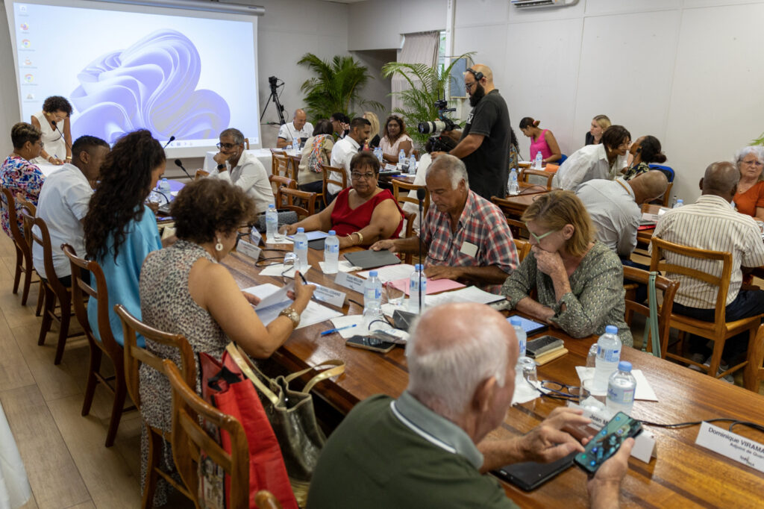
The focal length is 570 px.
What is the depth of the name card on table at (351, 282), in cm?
245.5
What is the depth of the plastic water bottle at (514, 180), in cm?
503.1
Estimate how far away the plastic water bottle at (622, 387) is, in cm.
146.0
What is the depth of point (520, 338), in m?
1.750
